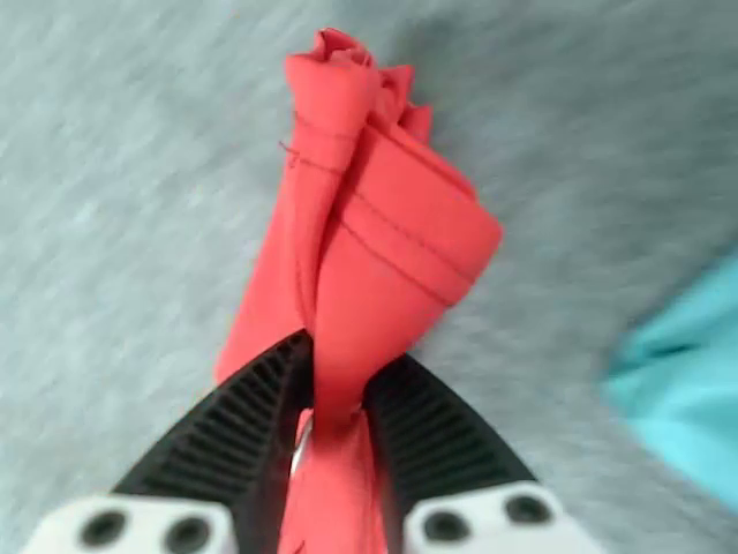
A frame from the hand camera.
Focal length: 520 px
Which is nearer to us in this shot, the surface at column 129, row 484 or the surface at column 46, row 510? The surface at column 129, row 484
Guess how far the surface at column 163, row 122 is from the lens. ~0.26 m
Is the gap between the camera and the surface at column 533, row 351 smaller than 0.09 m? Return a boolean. False
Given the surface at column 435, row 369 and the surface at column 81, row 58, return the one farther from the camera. The surface at column 81, row 58
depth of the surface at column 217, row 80 ~0.25 m
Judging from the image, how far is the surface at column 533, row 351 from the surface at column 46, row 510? ~0.33 m
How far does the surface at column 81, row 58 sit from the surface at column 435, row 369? ~0.24 m
